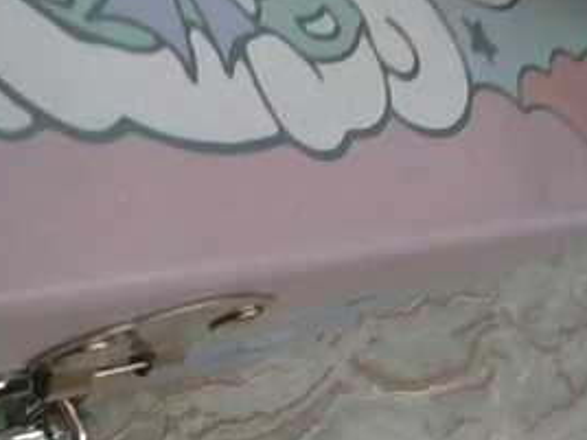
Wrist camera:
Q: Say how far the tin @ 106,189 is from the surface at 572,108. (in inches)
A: 2.9 inches.
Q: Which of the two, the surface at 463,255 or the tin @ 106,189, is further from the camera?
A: The surface at 463,255.
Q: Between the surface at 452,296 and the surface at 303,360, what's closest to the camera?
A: The surface at 303,360.
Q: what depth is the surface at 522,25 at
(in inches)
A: 4.3 inches.
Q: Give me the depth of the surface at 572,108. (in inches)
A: 4.4 inches.
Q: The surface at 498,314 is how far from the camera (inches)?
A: 9.2 inches.
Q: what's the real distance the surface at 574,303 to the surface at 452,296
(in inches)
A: 2.4 inches.
